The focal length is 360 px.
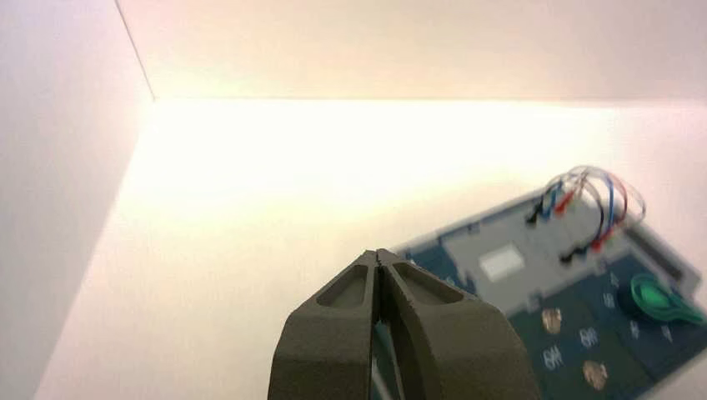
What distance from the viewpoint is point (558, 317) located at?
356 mm

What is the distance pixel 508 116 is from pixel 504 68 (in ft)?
0.288

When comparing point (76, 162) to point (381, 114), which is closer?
point (76, 162)

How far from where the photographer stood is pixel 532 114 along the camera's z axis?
27.20 inches

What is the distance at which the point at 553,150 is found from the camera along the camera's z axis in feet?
2.074

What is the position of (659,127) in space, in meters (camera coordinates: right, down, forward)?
(0.596, -0.143, 0.691)

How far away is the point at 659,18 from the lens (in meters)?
0.603

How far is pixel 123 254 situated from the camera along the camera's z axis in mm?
469

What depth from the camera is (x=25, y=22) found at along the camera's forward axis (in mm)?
365

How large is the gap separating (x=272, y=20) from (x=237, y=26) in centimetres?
5.6

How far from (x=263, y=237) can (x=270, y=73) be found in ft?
0.995

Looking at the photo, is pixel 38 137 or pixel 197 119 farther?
pixel 197 119

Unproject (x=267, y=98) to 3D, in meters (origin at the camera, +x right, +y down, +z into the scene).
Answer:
(-0.157, -0.189, 0.666)

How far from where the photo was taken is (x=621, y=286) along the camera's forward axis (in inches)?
14.96

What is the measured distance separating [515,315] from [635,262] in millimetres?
168

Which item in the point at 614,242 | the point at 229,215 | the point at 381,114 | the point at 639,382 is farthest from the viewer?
the point at 381,114

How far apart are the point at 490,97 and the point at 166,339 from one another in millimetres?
670

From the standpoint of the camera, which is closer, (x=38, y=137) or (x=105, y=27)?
(x=38, y=137)

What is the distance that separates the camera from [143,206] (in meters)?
0.516

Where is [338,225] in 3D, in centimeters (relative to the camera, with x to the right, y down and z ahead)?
(-1.9, 3.5, 51.0)

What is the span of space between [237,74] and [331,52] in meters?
0.168

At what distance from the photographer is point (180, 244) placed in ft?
1.576

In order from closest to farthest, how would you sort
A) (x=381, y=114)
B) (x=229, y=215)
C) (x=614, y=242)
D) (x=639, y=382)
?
(x=639, y=382)
(x=614, y=242)
(x=229, y=215)
(x=381, y=114)
